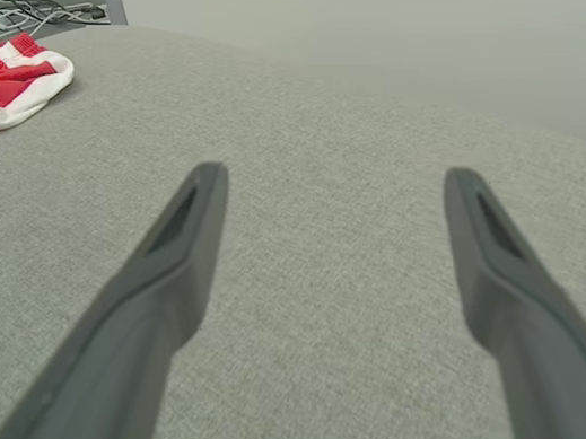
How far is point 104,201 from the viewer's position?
33.7cm

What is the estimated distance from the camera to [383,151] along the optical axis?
36.0 centimetres

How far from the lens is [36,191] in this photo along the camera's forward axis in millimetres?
353

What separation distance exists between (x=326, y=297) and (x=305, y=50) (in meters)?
0.663

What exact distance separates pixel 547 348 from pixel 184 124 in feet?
1.193

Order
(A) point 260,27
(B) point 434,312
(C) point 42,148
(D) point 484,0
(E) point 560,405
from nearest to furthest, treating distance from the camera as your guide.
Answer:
(E) point 560,405 → (B) point 434,312 → (C) point 42,148 → (D) point 484,0 → (A) point 260,27

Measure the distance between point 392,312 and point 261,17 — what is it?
733mm

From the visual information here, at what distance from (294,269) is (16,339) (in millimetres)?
129

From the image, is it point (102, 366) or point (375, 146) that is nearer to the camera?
point (102, 366)

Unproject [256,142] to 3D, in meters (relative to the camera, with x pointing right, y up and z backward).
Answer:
(-0.025, 0.053, -0.376)

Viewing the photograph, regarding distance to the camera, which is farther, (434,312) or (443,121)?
(443,121)

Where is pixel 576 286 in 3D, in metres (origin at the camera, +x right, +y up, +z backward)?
(0.134, -0.032, -0.257)

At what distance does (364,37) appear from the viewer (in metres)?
0.770

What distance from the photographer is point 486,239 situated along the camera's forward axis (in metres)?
0.086

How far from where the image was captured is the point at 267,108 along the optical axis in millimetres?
419

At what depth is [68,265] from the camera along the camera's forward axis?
0.976ft

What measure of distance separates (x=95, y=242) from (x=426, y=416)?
19.2 cm

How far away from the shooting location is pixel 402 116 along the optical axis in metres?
0.404

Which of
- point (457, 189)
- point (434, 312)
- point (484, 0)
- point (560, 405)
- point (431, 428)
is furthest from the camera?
point (484, 0)

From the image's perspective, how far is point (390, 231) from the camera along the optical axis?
29.5cm

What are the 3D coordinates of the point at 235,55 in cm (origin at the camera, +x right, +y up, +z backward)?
(-5.7, 16.3, -53.9)

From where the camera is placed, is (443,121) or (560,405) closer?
(560,405)

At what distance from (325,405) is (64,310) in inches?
5.25
